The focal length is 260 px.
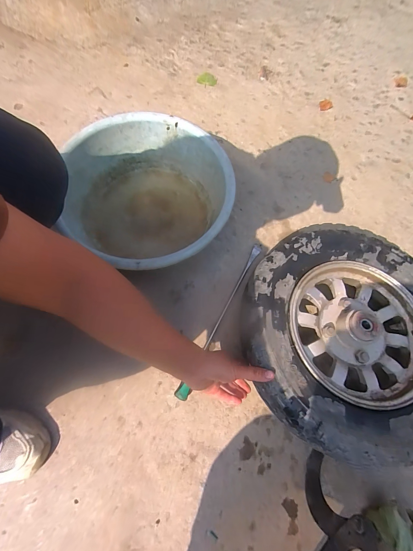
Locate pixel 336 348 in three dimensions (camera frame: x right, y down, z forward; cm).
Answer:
(24.4, 13.6, 48.3)

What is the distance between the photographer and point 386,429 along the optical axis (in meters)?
0.39

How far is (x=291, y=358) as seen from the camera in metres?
0.43

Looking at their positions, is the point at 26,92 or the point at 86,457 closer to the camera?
the point at 86,457

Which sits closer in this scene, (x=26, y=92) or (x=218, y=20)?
(x=26, y=92)

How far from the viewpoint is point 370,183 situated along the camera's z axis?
0.69 metres

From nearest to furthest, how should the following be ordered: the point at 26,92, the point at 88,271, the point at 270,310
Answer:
the point at 88,271 < the point at 270,310 < the point at 26,92

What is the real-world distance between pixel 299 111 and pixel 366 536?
936 mm

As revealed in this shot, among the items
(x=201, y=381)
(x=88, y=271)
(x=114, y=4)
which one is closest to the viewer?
(x=88, y=271)

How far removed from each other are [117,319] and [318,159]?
2.215 feet

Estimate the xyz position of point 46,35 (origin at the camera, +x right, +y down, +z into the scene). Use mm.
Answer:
(-504, -756, 813)

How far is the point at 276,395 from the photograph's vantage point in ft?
1.34

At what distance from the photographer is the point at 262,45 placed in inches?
32.69

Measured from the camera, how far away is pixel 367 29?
836 mm

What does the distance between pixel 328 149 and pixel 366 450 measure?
695mm

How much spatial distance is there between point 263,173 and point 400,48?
2.161 ft

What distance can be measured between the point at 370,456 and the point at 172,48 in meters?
1.17

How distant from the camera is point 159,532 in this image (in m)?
0.46

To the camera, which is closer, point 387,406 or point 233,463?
point 387,406

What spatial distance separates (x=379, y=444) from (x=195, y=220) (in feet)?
1.77

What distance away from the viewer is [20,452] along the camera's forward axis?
447mm

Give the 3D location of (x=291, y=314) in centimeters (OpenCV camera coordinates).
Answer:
(15.7, 7.2, 47.5)

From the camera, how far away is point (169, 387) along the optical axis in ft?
1.74
